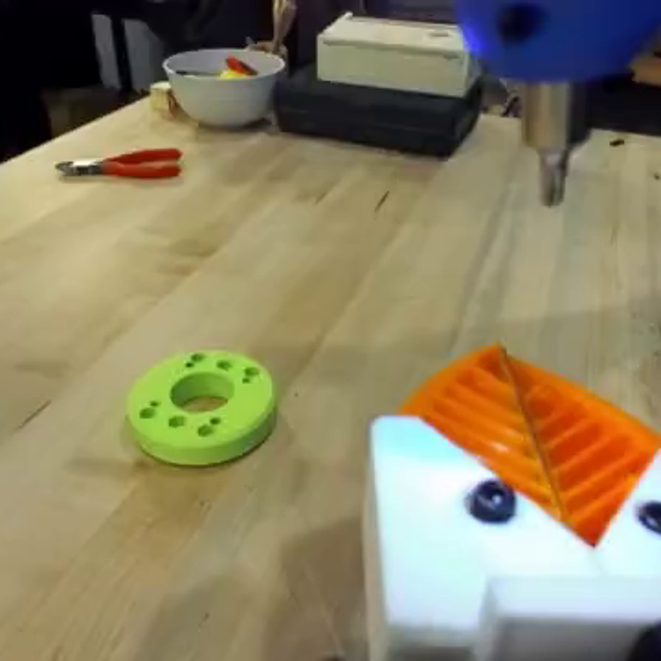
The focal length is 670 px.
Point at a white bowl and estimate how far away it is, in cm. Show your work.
Location: (224, 101)
Opposite edges: (173, 89), (272, 89)
Size in the image = 272 - 173 = 99 px
Real size ≈ 11.9 cm
Distance from the camera = focal length * real size / size in the image = 670 * 11.9 / 99 = 80.5 cm
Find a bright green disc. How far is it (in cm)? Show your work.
Location: (191, 437)
Opposite edges: (129, 420), (274, 396)
Size in the image = sqrt((274 - 129)^2 + (420 - 396)^2) = 147 px
Real size ≈ 8.4 cm
Distance from the camera = focal length * real size / size in the image = 670 * 8.4 / 147 = 38.3 cm
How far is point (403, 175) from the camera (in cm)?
74.4
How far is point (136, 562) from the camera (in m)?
0.328
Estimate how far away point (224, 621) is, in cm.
30.4
